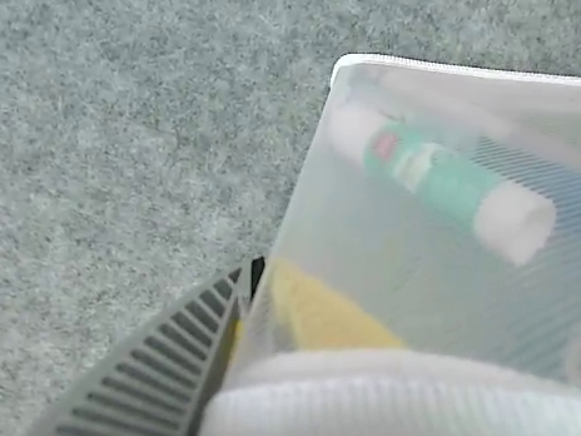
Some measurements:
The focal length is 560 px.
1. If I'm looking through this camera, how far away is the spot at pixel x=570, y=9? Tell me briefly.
It's 9.3 in away.
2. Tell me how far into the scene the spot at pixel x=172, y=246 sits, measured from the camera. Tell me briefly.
9.4 in or so.
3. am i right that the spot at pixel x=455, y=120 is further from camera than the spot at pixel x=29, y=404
no
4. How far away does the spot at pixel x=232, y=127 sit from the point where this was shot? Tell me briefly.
Roughly 9.1 in.
